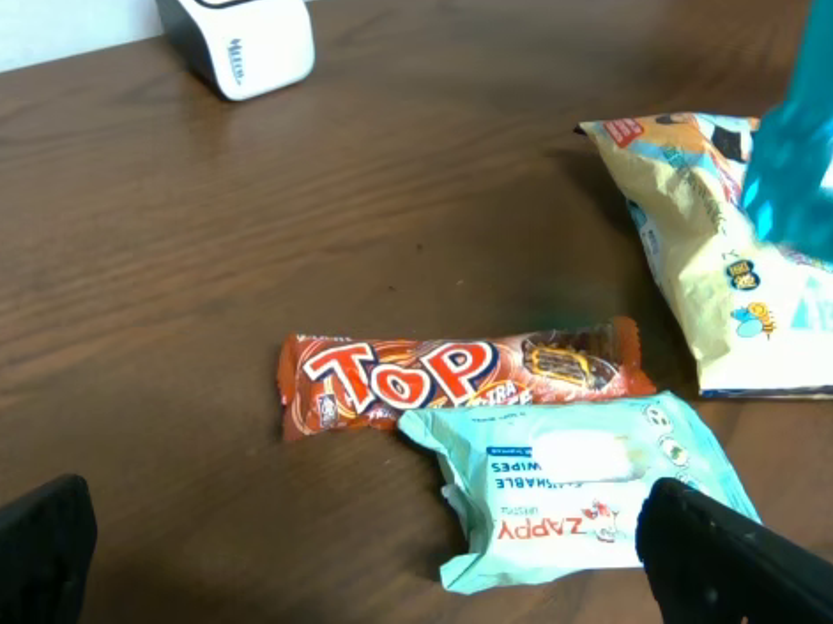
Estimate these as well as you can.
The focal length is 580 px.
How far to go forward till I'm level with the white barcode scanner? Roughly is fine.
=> 39 cm along the approach axis.
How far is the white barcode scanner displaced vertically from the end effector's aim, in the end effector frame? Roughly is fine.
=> Should be 7 cm up.
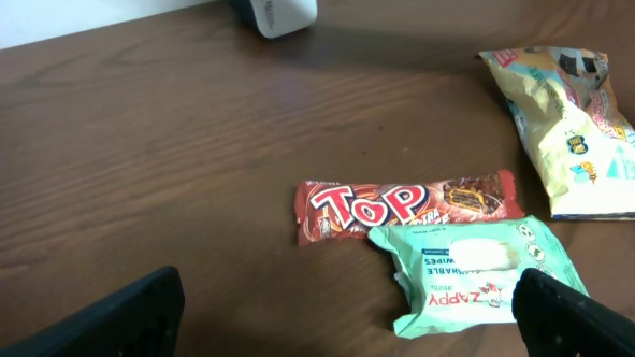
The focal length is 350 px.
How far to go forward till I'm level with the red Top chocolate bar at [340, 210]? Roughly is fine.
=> 15 cm along the approach axis.
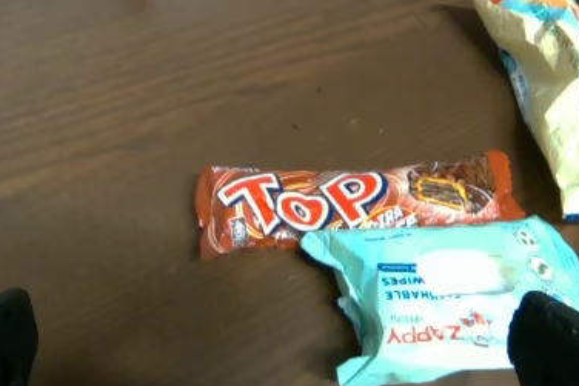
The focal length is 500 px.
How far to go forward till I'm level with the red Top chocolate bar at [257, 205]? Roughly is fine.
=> 15 cm along the approach axis.
